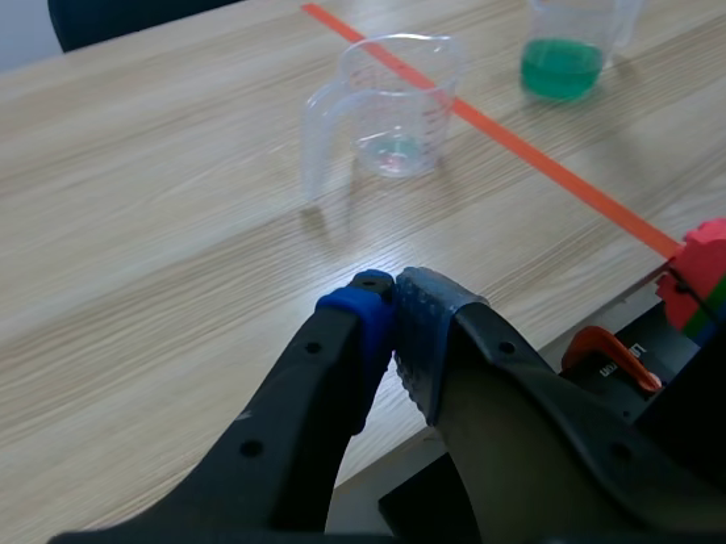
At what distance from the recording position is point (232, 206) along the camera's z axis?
0.410 m

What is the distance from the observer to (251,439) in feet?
0.230

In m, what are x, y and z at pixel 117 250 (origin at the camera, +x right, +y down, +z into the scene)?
(-0.184, -0.016, 0.384)

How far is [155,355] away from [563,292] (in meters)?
0.268

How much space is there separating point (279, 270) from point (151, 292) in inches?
3.53

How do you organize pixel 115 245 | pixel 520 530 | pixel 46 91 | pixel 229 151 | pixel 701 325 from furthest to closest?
1. pixel 46 91
2. pixel 229 151
3. pixel 115 245
4. pixel 701 325
5. pixel 520 530

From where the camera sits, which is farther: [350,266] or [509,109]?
[509,109]

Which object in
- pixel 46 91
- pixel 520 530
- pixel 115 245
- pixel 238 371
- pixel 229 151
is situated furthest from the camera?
pixel 46 91

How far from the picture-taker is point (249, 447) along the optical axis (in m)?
0.070

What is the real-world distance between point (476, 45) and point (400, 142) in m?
0.252

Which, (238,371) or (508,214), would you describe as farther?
(508,214)

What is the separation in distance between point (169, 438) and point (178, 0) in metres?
0.597

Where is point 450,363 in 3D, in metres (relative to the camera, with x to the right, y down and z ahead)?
(0.018, 0.019, 0.105)

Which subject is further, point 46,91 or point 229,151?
point 46,91

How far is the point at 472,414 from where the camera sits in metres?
0.096

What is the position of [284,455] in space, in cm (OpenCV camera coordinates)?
(-1.0, 2.4, 6.7)

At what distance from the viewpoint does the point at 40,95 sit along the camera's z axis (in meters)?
0.531

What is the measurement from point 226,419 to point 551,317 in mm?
210

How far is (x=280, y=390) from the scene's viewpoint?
0.081 m

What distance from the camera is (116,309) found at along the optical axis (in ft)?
1.141

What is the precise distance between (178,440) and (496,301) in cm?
21.3

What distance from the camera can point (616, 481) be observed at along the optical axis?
6.2cm

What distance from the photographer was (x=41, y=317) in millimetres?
345
